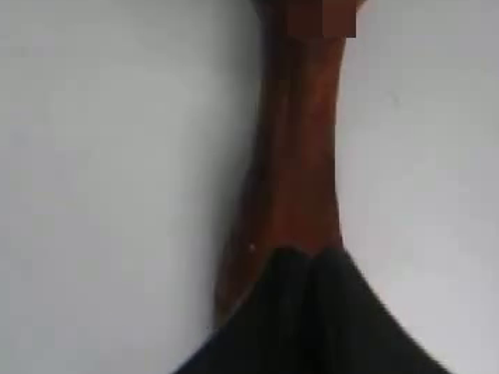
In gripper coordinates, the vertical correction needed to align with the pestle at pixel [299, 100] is 34 millimeters up.
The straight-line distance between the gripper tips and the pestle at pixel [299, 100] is 45 millimeters.
